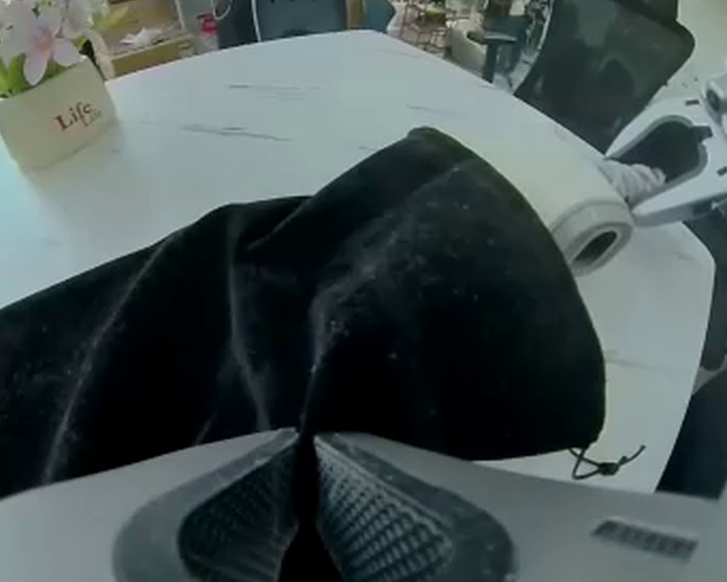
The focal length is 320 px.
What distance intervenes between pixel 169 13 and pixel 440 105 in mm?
2048

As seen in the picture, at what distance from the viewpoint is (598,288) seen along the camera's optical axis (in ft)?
0.79

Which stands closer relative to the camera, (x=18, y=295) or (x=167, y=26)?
(x=18, y=295)

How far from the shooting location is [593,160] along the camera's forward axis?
1.227 feet

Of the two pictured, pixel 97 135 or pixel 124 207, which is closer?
pixel 124 207

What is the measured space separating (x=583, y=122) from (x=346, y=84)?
112.3 cm

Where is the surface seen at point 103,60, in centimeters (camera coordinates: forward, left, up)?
(114.5, 135.6, 126.1)

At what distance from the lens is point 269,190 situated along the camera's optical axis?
0.776ft

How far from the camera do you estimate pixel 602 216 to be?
0.20 meters

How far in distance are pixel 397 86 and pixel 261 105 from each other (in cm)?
19.1

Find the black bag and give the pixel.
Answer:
(327, 305)

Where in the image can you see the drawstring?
(591, 467)

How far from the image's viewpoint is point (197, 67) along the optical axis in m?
0.36

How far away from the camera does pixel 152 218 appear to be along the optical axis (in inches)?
7.97

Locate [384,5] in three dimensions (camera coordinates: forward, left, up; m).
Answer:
(2.540, -0.318, 2.782)

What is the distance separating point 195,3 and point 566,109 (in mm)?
2030

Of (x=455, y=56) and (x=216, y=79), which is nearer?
(x=216, y=79)

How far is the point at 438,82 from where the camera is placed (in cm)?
42.4

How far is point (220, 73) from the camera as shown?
35.5 cm
